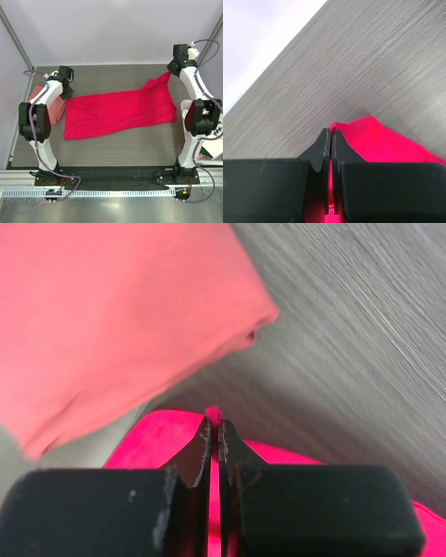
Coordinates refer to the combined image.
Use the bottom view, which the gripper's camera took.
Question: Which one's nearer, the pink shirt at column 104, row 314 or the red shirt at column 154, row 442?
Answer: The pink shirt

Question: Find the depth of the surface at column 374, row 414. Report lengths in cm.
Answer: 25.0 cm

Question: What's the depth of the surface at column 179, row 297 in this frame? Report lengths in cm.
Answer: 16.8 cm

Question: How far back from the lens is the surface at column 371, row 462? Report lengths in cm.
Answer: 26.9 cm

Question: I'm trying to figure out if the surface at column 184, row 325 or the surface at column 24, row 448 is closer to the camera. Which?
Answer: The surface at column 184, row 325

